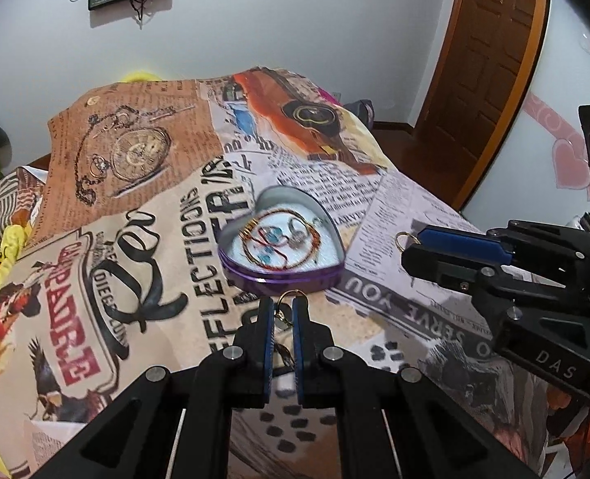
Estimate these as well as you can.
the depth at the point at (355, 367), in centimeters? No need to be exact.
approximately 7 centimeters
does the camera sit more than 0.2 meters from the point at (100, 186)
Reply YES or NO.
YES
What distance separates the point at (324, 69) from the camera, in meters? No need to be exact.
approximately 1.33 meters
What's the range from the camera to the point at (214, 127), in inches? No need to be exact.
approximately 17 inches
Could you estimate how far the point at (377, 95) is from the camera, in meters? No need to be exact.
approximately 1.64 meters
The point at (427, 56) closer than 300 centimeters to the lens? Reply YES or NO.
YES
